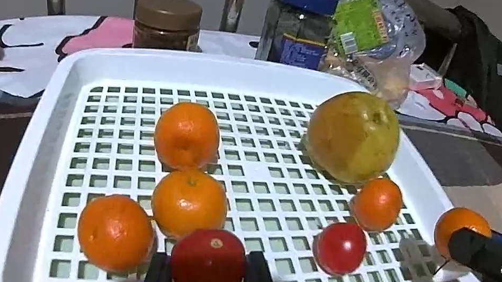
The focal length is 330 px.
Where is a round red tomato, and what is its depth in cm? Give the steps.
Position in the image: (206, 261)
Endpoints: (170, 266), (245, 266)
Span in pixels = 245 - 170 = 75 px
True span ~ 2.6 cm
Depth = focal length * true span / span in pixels = 330 * 2.6 / 75 = 11.4 cm
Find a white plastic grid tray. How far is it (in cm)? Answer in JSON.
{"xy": [85, 146], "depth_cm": 22.5}
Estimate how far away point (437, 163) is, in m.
0.317
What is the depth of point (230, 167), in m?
0.236
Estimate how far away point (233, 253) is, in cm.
11.3
